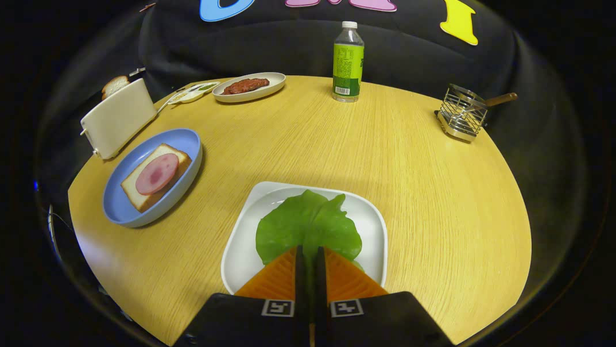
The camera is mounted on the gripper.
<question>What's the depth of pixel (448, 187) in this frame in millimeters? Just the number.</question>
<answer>208</answer>
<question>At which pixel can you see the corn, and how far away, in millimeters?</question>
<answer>No corn in this image.</answer>
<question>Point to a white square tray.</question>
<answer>(241, 251)</answer>
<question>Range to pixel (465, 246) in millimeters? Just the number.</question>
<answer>144</answer>
